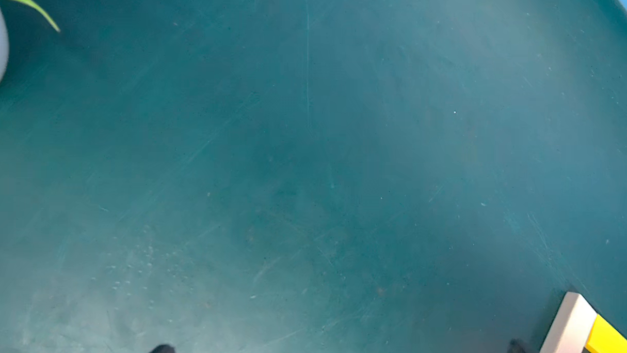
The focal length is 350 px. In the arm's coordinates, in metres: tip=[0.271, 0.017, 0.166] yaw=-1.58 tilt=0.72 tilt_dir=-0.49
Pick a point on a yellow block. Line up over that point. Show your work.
Yellow block: at (609, 347)
Spot straight below the gripper: (256, 250)
Error right in the picture ~ 0.331 m
Error up in the picture ~ -0.100 m
Picture right, in the arm's axes = (cos(yaw), sin(yaw)) = (cos(-1.58), sin(-1.58)) = (-0.009, -1.000)
Picture up, in the arm's axes = (-sin(yaw), cos(yaw)) = (1.000, -0.009)
Move = error right * picture right + error up * picture up = 0.331 * (-0.009, -1.000) + (-0.100) * (1.000, -0.009) = (-0.103, -0.330) m
Target = tip + move = (0.271, 0.017) + (-0.103, -0.330) = (0.168, -0.313) m
Length of the move = sqrt((-0.103)**2 + (-0.330)**2) = 0.346 m
Lined up before moving (within 0.02 m)? 0.346 >= 0.02, so no
